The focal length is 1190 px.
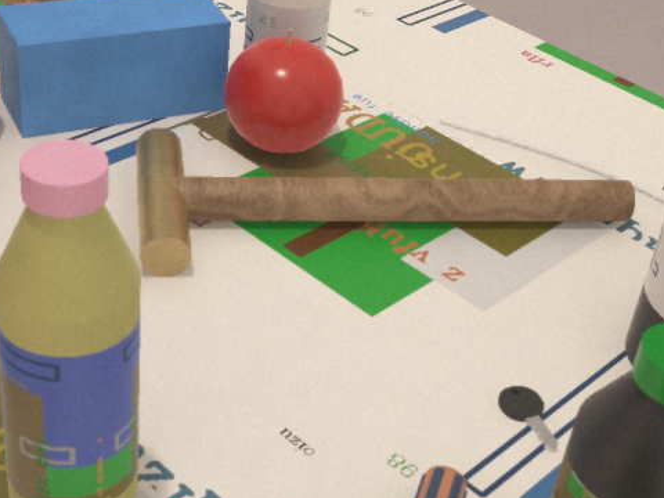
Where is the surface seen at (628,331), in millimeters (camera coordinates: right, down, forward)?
(155, 43, 622)

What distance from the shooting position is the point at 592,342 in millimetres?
625

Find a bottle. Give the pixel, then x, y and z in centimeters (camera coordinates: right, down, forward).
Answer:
[68,346], at (-9.4, 3.5, 42.8)

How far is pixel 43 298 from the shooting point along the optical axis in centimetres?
41.8

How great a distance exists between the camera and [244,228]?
67.5 centimetres

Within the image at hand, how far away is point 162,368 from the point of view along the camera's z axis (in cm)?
57.4

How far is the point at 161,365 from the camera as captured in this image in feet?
1.888

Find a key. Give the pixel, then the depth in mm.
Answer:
(527, 411), 572 mm

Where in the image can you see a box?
(111, 60)

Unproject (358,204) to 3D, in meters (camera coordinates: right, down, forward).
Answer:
(0.015, -0.026, 0.675)

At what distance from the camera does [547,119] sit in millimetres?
817

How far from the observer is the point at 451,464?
543 mm

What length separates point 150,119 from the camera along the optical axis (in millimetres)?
760
